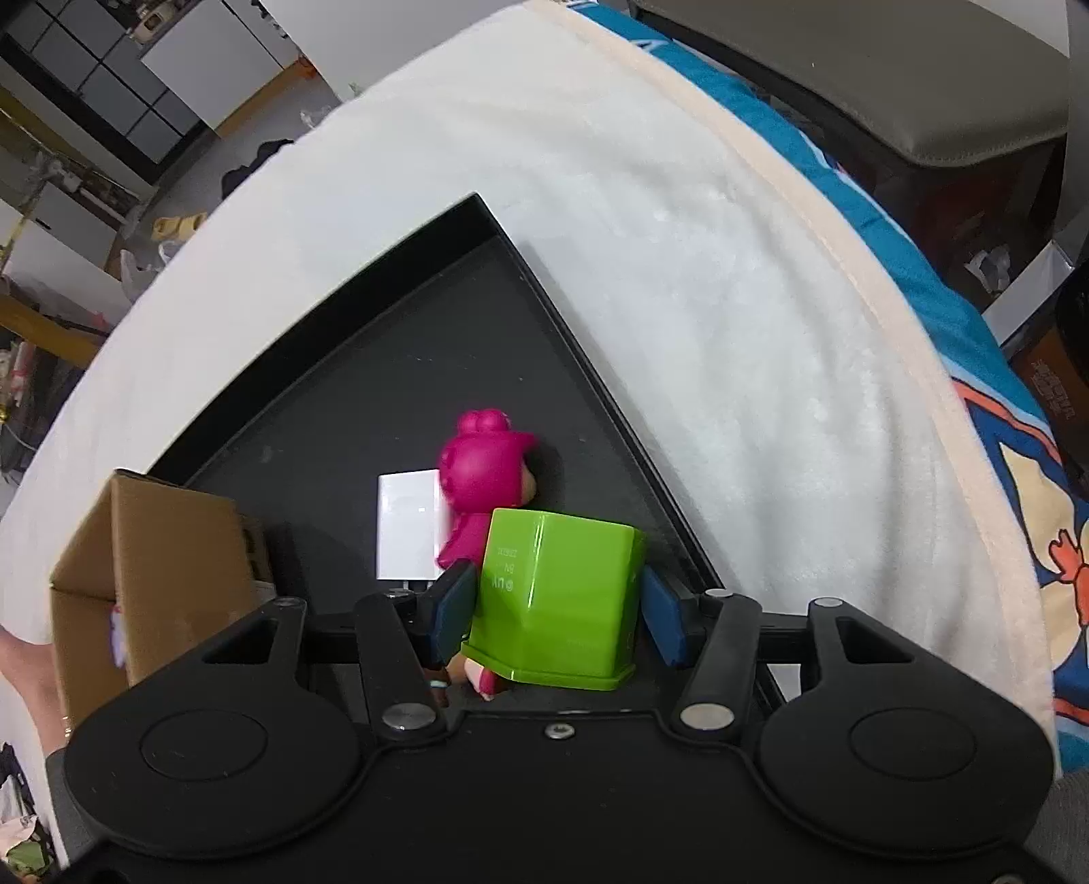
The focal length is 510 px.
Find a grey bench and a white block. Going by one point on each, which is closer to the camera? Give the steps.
Grey bench: pixel (919, 89), depth ≈ 23.0 cm
White block: pixel (409, 524), depth ≈ 19.9 cm
Depths: 19.9 < 23.0
Closer to the camera: white block
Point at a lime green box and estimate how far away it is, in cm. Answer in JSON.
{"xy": [559, 599], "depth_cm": 12.4}
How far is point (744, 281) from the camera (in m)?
0.20
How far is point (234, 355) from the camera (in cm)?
32.4
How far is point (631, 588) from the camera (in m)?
0.13
